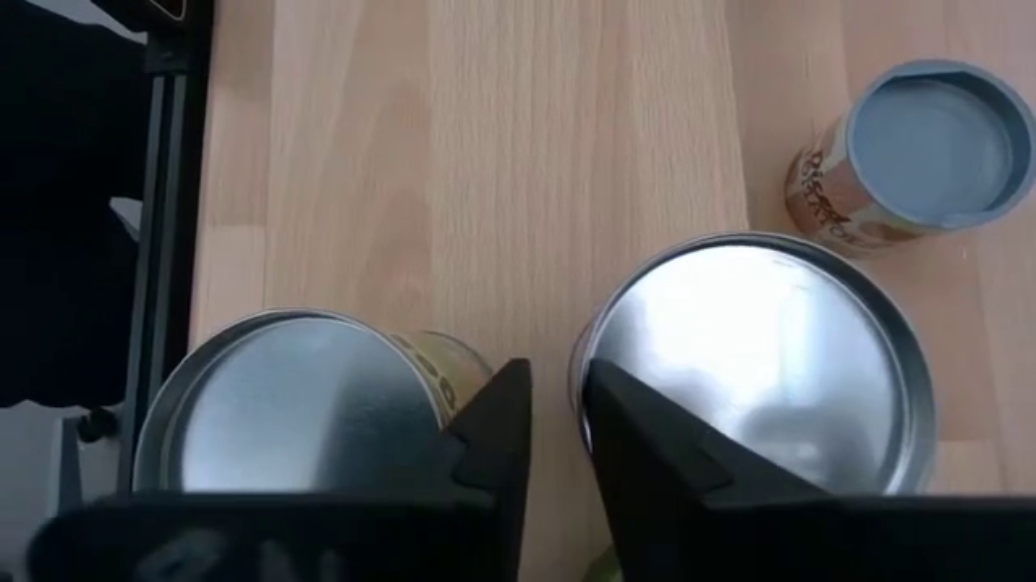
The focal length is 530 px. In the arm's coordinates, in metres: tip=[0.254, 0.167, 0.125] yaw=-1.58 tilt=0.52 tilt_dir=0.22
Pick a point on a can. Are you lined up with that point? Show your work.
Can: at (915, 168)
Going straight down, the gripper lands at: (575, 373)
Error right in the image ≈ 0.123 m
Error up in the image ≈ 0.074 m
Image right, in the arm's axes = (cos(yaw), sin(yaw)) = (cos(-1.58), sin(-1.58)) = (-0.009, -1.000)
Image up, in the arm's axes = (-sin(yaw), cos(yaw)) = (1.000, -0.009)
Move = error right × image right + error up × image up = 0.123 × (-0.009, -1.000) + 0.074 × (1.000, -0.009) = (0.073, -0.124) m
Target = tip + move = (0.254, 0.167) + (0.073, -0.124) = (0.327, 0.043) m
Distance to move = √(0.073² + (-0.124)²) = 0.144 m
Lined up (within 0.02 m)? 0.144 ≥ 0.02, so no
